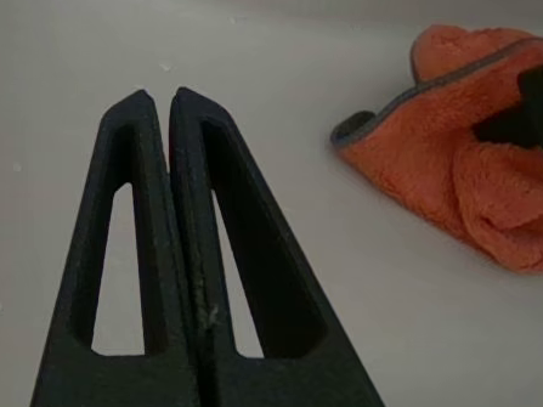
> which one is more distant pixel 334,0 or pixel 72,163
pixel 334,0
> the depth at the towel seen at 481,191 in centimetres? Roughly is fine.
42 centimeters
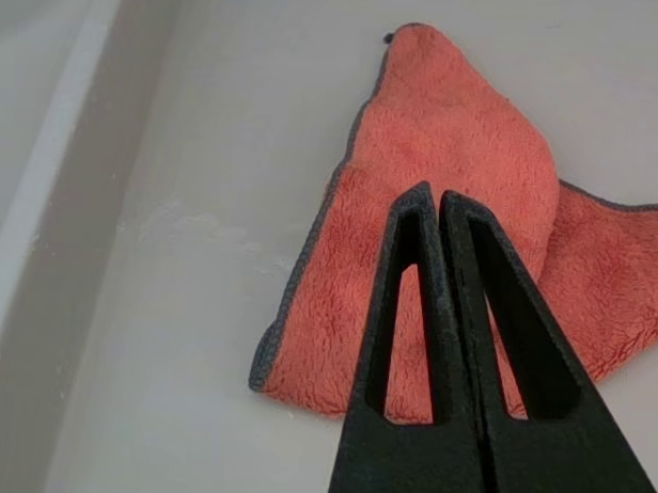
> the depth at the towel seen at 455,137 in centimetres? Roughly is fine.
29 centimeters
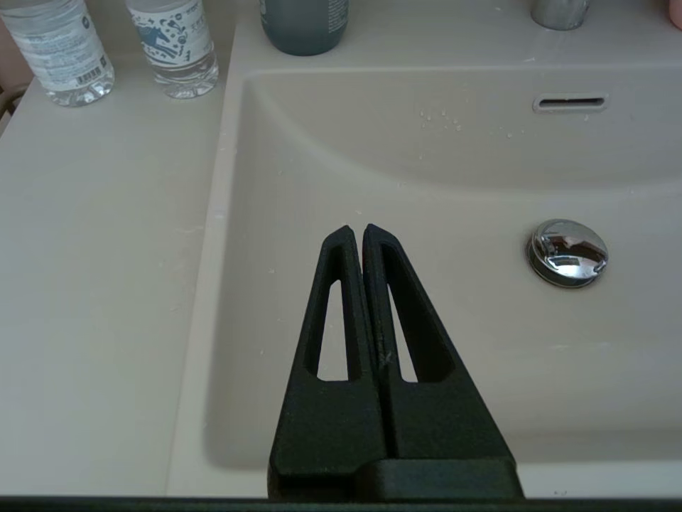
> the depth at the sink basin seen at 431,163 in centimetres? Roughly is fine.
46 centimeters
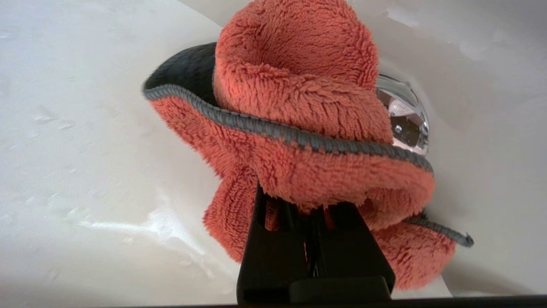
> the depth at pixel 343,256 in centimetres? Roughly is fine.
7 centimeters
